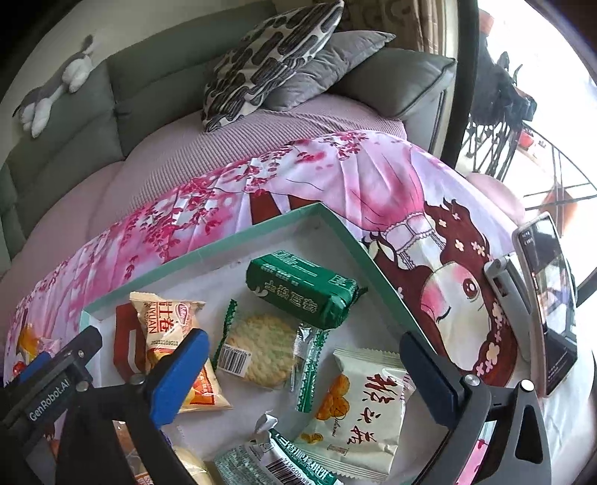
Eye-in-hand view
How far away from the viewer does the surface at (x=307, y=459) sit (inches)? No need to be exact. 4 inches.
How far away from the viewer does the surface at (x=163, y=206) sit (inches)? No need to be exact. 11 inches.
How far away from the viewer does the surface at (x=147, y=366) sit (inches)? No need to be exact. 5 inches.
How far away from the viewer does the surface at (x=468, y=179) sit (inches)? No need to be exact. 21 inches.
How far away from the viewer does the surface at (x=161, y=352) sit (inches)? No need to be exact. 5 inches.
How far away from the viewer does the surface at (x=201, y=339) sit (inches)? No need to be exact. 4 inches.
